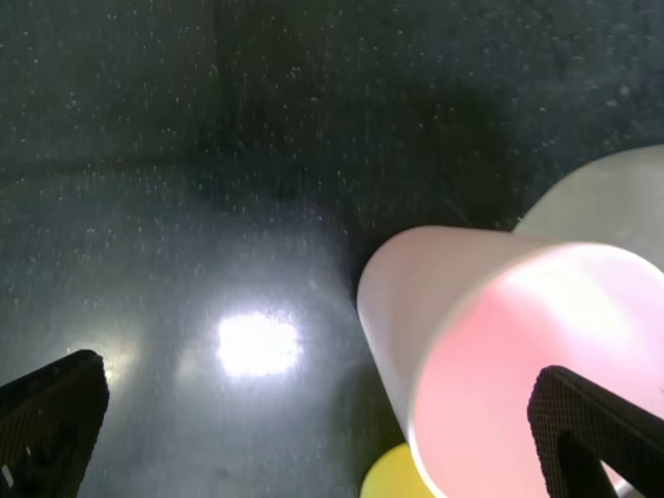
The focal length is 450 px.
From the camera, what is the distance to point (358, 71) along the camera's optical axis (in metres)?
0.168

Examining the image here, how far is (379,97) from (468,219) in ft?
0.205

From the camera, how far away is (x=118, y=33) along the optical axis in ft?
0.464

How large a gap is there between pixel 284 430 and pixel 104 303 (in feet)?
0.291

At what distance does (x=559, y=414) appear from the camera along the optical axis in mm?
91

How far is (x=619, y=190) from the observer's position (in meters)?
0.210

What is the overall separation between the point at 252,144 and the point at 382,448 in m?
0.141

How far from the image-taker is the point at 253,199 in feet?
0.545

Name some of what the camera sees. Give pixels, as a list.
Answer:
- pink cup (526, 365)

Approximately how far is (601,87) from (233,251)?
16.8 cm

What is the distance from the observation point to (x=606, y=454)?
0.258 feet

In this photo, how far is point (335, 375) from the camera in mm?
187

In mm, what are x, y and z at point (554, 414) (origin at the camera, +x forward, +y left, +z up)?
(93, -44, -33)

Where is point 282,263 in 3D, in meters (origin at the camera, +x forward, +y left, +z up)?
(0.172, 0.019, -0.006)

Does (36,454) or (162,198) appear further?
(162,198)

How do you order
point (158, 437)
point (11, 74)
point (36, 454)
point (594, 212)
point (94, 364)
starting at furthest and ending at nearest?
point (594, 212) > point (158, 437) > point (11, 74) > point (94, 364) > point (36, 454)

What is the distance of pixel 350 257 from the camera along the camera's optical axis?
18.0 centimetres

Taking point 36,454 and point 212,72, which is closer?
point 36,454
